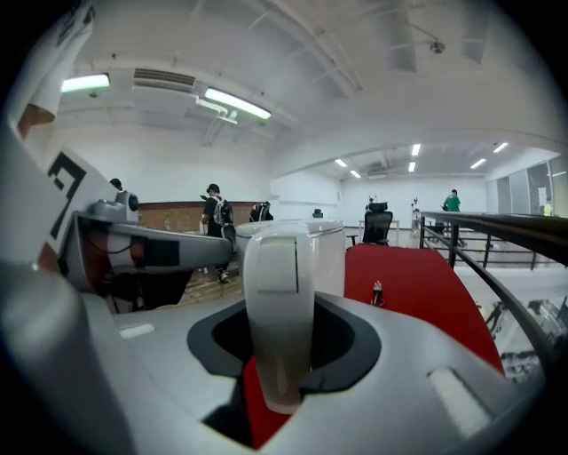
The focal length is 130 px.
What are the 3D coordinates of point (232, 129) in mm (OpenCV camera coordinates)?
(-1181, -2122, 2402)

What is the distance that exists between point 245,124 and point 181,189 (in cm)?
183.8

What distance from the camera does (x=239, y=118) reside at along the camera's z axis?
6.854 ft

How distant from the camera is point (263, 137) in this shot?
3013 mm

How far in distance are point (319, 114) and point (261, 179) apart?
208.1 centimetres

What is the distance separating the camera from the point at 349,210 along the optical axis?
5590mm

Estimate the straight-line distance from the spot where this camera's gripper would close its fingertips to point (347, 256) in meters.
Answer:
0.723

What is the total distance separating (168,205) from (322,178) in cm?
510.2

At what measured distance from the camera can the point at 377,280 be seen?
475 mm

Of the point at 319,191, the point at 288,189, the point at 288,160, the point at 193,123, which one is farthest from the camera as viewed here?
the point at 319,191

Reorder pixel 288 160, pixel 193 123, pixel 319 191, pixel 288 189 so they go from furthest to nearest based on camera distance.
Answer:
pixel 319 191, pixel 288 189, pixel 288 160, pixel 193 123

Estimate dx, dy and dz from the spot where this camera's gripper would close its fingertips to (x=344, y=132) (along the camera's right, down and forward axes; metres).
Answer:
(1.038, -1.711, 1.849)

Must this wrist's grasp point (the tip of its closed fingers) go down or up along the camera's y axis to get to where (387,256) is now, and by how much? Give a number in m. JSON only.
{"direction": "down", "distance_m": 0.115}

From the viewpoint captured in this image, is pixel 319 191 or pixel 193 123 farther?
pixel 319 191

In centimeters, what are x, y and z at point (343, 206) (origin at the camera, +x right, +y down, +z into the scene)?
(258.3, -92.0, 575.9)

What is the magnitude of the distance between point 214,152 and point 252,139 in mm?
1051

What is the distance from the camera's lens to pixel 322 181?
5158mm

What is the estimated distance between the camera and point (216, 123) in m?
1.731

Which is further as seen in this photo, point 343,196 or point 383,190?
point 343,196

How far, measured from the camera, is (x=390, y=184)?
173.37 inches

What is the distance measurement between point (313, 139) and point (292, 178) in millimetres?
1718

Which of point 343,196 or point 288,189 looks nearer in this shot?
point 288,189

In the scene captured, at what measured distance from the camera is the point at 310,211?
494.9 cm

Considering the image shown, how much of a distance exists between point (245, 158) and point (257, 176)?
0.552m

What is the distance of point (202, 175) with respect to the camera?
242.7 cm

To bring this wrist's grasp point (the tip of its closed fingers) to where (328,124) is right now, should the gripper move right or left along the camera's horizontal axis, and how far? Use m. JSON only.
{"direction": "right", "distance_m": 0.816}

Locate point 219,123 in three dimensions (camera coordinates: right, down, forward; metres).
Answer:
(-1.107, -1.708, 1.751)
